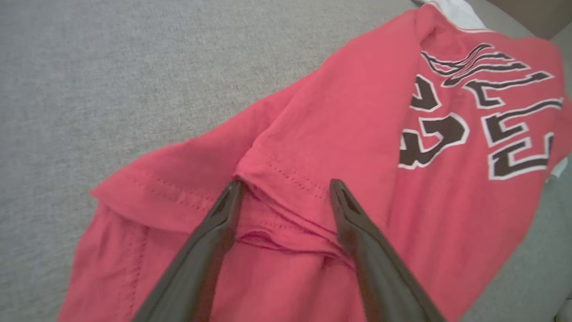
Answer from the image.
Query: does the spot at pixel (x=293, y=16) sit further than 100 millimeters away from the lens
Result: yes
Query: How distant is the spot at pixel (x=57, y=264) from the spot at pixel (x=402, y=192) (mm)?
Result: 167 millimeters
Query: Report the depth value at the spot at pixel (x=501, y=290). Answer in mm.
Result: 135 millimeters
